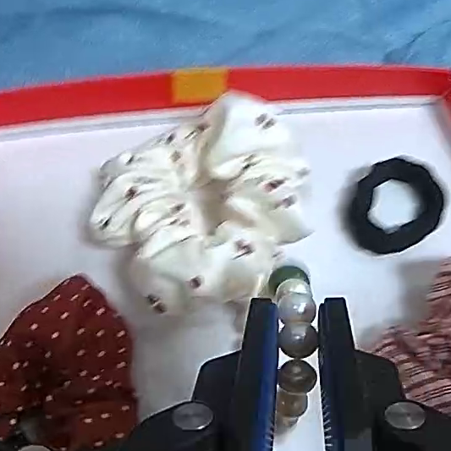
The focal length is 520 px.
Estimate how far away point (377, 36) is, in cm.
31.5
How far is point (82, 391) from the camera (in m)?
0.145
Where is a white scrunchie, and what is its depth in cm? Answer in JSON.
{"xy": [188, 256], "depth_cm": 17.2}
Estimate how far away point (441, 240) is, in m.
0.232
